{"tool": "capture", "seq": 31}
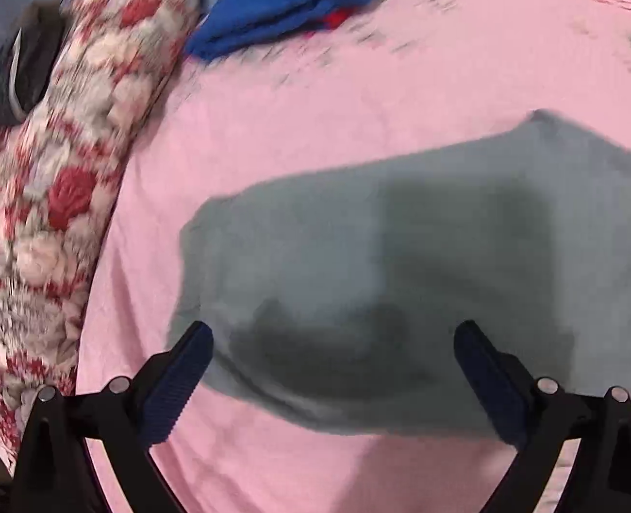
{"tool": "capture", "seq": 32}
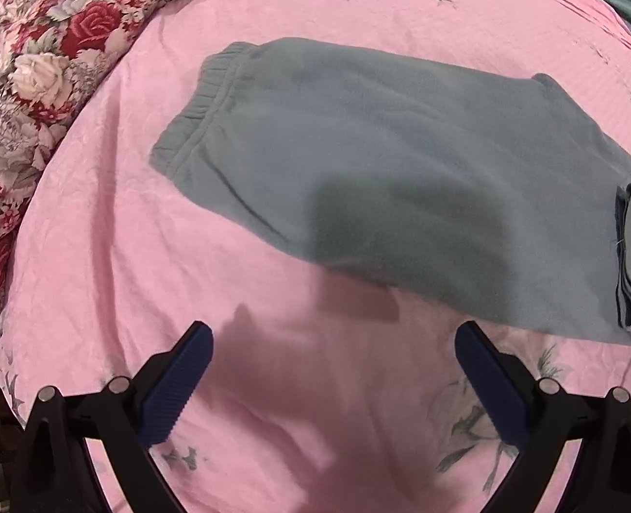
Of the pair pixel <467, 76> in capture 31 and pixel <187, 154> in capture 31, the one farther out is pixel <187, 154> in capture 31.
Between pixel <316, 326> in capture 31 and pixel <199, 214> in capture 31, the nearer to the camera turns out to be pixel <316, 326> in capture 31.
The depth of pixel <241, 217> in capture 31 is 19 cm.
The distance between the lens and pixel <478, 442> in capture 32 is 11 cm.
